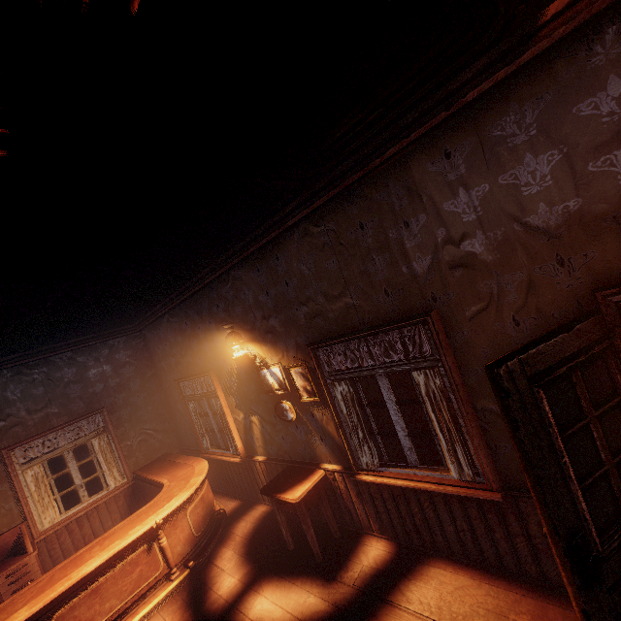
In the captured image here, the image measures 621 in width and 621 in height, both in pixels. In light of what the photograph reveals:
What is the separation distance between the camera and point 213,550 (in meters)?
4.57

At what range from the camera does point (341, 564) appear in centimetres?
353

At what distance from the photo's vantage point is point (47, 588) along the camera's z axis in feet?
11.2

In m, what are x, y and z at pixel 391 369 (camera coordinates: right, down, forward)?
(0.79, 0.57, 3.02)

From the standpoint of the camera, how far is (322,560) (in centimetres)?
368

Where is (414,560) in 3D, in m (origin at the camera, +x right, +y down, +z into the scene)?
(1.09, 2.61, 3.24)

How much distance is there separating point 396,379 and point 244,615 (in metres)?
6.80

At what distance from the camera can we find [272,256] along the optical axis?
378 centimetres

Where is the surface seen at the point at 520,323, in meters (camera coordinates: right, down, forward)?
(1.54, 0.10, 2.27)

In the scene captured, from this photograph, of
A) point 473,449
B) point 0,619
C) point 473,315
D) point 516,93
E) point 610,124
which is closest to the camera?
point 610,124

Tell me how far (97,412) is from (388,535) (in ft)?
19.1

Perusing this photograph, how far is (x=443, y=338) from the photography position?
2.61m

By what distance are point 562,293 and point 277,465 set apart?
13.9 ft

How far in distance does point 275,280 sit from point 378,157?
187cm

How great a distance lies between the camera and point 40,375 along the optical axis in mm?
5836

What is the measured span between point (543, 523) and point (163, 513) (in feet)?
14.1

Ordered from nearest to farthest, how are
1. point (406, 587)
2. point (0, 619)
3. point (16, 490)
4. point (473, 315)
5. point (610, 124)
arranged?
point (610, 124)
point (473, 315)
point (406, 587)
point (0, 619)
point (16, 490)

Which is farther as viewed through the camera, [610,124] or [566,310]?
[566,310]

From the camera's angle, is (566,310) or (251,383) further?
(251,383)

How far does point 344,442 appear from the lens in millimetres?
3623

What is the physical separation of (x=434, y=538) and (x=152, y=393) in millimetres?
6245

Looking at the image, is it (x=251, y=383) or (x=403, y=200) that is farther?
(x=251, y=383)

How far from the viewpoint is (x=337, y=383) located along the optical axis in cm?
353
